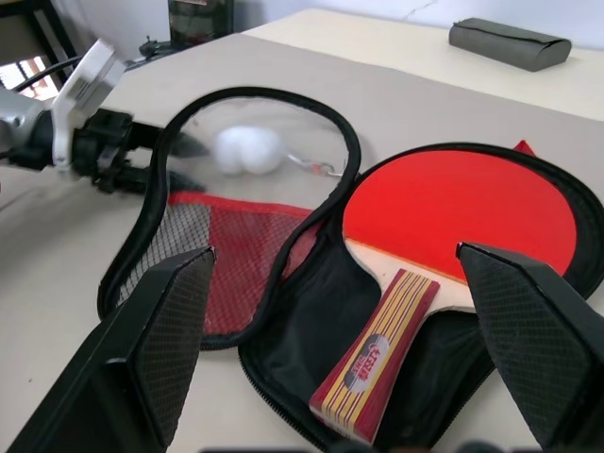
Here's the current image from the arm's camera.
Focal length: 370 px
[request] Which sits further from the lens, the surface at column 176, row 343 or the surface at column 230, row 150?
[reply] surface at column 230, row 150
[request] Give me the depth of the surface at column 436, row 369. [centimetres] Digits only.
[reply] 18.3
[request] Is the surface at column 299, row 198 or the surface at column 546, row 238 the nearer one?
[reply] surface at column 546, row 238
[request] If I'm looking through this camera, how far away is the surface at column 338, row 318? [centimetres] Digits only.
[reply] 21.6
